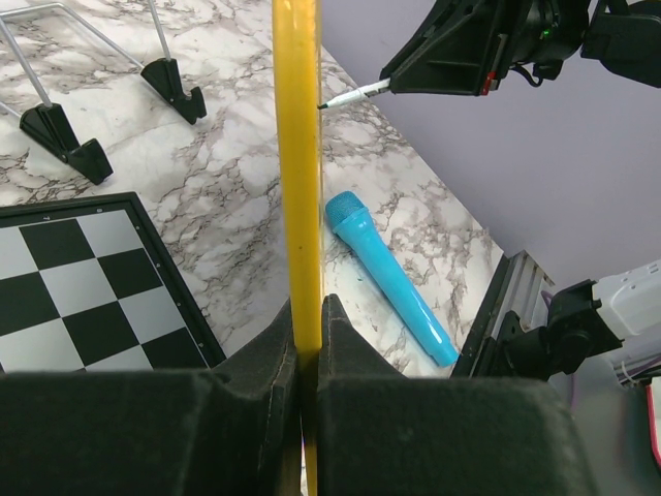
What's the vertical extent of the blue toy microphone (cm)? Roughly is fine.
4
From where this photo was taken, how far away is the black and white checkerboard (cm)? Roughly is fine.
27
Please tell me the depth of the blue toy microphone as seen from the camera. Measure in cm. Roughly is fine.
46
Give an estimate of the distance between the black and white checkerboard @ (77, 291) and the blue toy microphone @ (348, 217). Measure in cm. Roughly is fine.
28
